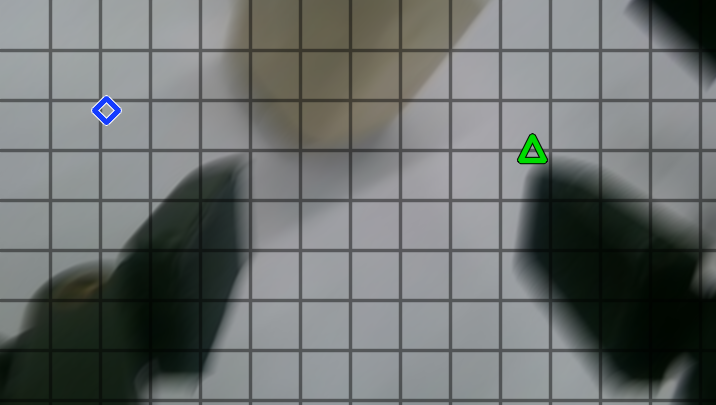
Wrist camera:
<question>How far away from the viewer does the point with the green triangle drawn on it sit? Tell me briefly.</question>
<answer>The depth is 31.5 cm.</answer>
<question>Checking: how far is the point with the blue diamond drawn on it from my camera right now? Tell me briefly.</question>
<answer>20.2 cm from the camera.</answer>
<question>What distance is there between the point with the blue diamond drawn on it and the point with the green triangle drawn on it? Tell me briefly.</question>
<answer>That's roughly 25.6 cm.</answer>
